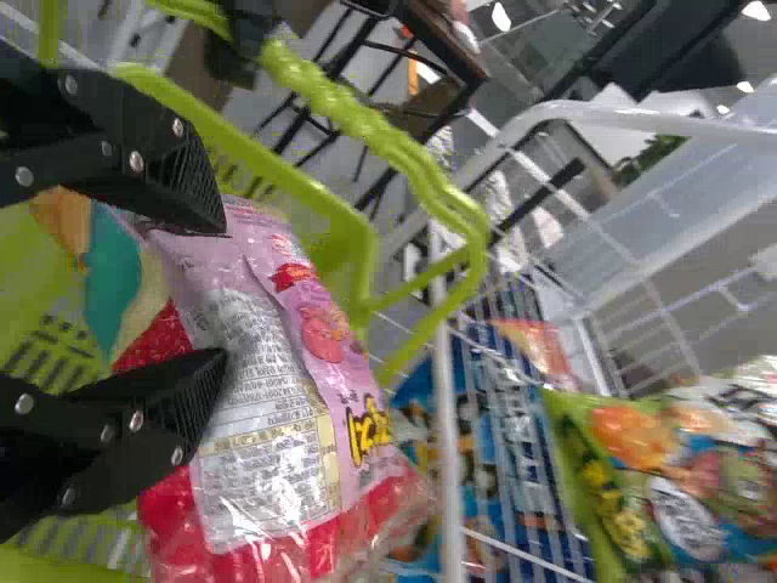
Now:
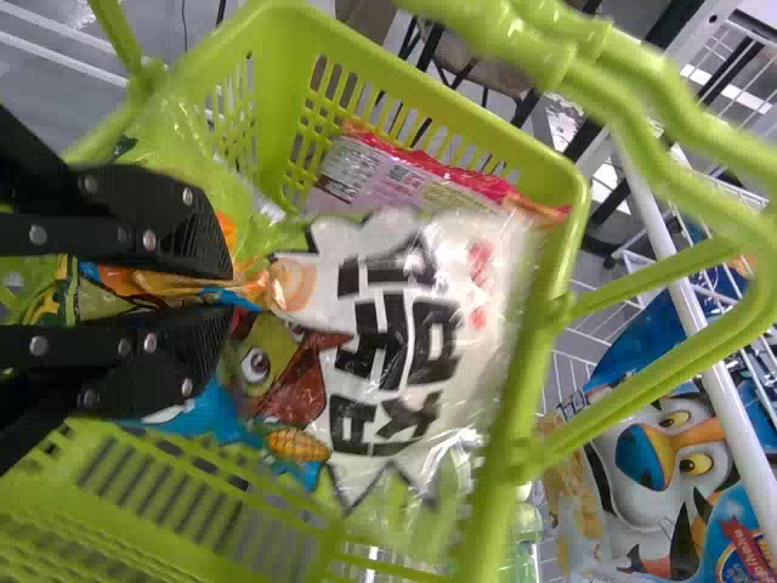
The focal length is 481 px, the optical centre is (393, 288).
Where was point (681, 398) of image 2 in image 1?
hidden
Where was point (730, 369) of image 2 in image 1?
[480, 402]
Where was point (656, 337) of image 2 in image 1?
hidden
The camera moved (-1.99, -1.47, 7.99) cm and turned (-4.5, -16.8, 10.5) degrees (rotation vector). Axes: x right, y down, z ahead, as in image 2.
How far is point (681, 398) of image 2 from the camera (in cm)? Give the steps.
In image 1: hidden, so can't triangulate
Depth: about 39.6 cm
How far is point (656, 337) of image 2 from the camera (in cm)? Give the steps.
In image 1: hidden, so can't triangulate
Depth: about 43.5 cm
